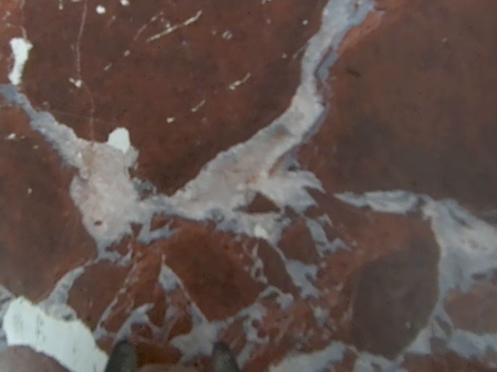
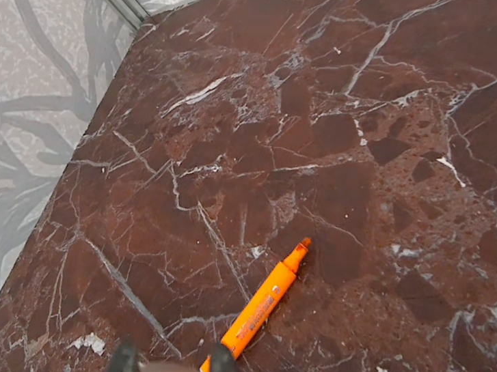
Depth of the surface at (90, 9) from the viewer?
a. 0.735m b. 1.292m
a
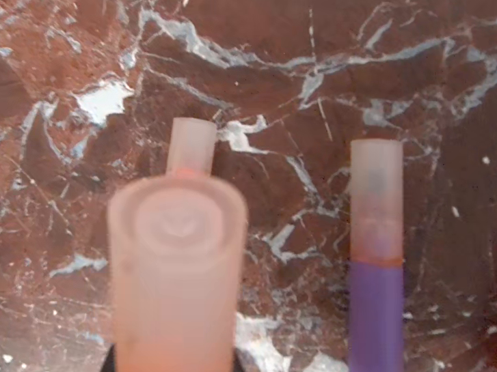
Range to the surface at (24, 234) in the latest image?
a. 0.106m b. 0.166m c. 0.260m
b
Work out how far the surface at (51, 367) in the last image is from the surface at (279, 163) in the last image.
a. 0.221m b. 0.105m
b
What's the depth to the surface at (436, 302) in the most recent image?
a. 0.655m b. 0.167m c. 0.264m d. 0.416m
b
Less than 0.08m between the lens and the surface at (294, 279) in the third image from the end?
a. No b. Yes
a
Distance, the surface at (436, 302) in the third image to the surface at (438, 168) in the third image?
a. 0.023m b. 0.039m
b
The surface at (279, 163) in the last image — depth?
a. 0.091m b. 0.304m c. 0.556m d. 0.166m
d
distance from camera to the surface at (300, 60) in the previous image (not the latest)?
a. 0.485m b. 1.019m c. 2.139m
a
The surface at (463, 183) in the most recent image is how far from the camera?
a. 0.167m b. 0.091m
a
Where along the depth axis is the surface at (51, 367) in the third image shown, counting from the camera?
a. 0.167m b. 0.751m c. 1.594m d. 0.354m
a
